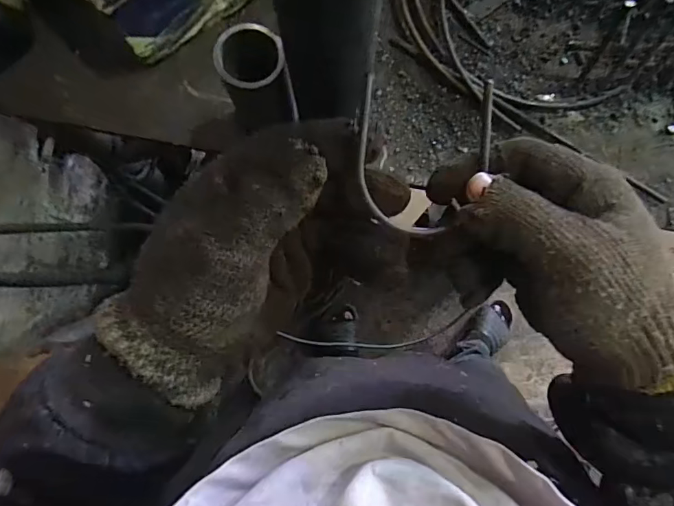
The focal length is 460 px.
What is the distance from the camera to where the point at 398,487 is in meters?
0.203

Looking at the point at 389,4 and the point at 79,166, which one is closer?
the point at 389,4

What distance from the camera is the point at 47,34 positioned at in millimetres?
378

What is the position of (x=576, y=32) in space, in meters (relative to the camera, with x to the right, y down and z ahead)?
(0.207, -0.189, 0.378)

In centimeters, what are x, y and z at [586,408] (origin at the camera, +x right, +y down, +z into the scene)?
(13.4, 8.3, 23.5)

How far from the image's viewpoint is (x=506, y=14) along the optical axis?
1.253 ft

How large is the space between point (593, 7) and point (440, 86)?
0.152 metres

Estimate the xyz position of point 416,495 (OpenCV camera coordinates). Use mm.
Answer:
(36, 107, 200)

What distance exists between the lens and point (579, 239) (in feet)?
0.595

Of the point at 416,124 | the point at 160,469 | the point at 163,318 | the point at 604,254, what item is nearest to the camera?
the point at 604,254

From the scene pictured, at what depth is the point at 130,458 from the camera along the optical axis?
0.739 ft

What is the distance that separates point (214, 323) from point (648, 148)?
370mm

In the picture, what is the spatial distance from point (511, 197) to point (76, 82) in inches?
14.14

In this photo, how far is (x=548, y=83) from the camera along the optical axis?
1.229 ft

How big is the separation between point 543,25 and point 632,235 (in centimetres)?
27.7

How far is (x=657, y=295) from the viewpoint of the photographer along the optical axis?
0.184 meters

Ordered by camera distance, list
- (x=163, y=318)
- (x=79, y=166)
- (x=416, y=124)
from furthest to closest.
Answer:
(x=79, y=166) > (x=416, y=124) > (x=163, y=318)

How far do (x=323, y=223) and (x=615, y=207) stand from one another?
5.58 inches

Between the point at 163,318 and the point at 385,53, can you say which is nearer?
the point at 163,318

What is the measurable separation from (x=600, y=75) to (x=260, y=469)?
1.266 feet

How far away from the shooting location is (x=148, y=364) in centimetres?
21.1

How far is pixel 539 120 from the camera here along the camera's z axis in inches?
14.48

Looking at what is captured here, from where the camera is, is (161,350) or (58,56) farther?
(58,56)
